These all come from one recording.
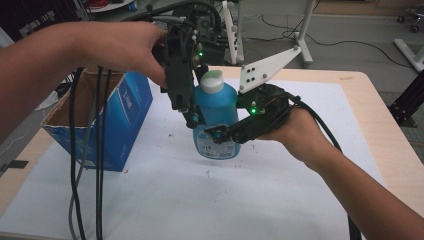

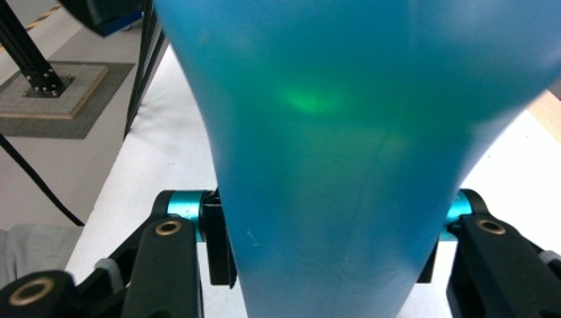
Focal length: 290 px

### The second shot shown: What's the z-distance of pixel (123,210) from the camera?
0.263 metres

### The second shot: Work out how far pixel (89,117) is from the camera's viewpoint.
1.358 metres

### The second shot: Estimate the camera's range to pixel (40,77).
1.299 metres

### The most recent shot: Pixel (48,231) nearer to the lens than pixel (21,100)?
Yes

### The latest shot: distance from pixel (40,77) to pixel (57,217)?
0.723 metres

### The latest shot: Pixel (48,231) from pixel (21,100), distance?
1.425 metres

